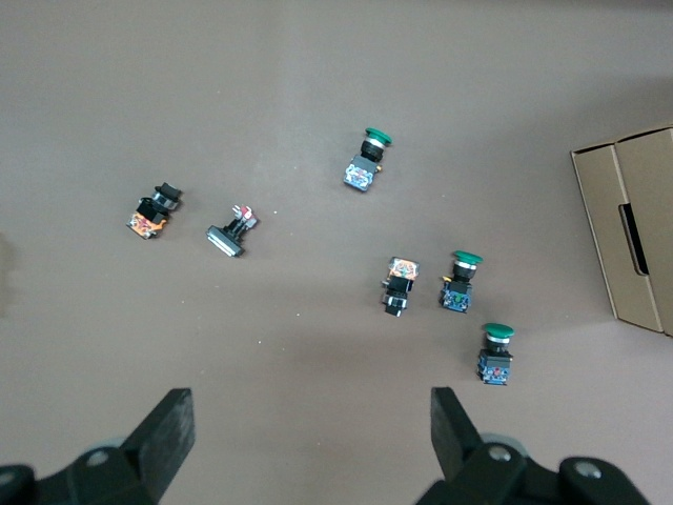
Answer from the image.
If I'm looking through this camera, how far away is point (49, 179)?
Somewhere near 0.560 m.
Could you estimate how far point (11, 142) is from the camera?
I'd estimate 0.557 m.
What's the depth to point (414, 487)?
I'd estimate 0.589 m.
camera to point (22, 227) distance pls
Close to 0.565 m.
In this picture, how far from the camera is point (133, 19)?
Close to 0.544 m.
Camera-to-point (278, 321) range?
Its depth is about 0.572 m.
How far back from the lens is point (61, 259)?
0.568 m from the camera.
